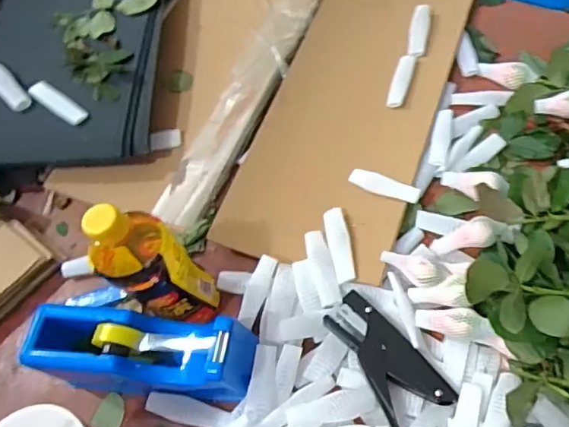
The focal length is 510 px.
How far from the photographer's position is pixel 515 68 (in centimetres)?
67.5

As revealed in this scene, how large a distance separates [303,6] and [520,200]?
0.45m

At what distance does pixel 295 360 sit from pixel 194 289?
0.415 feet

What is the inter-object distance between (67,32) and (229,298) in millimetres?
446

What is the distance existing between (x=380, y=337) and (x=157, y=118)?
1.372 ft

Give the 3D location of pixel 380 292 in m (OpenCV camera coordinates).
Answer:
(0.106, 0.087, 0.548)

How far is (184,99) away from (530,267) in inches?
20.83

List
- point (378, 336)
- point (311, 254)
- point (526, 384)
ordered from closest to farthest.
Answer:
point (526, 384) < point (378, 336) < point (311, 254)

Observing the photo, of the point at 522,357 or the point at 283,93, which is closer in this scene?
the point at 522,357

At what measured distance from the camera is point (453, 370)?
0.50 metres

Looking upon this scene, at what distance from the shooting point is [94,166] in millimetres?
730

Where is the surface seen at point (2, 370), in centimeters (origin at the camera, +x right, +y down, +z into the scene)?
(-30.2, 17.4, 62.5)

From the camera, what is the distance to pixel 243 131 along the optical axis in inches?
28.26

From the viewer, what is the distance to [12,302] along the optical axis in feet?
2.15

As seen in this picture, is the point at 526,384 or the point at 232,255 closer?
the point at 526,384

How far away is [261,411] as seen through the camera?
49.9 centimetres

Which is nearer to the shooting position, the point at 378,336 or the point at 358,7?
the point at 378,336

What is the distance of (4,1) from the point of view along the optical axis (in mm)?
868

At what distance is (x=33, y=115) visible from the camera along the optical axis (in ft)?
2.43

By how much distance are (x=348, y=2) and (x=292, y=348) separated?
21.20 inches

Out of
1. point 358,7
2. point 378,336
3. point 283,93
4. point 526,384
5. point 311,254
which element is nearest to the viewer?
point 526,384

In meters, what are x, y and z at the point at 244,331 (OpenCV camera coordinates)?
(-0.039, 0.124, 0.546)

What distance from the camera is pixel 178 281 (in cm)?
51.0
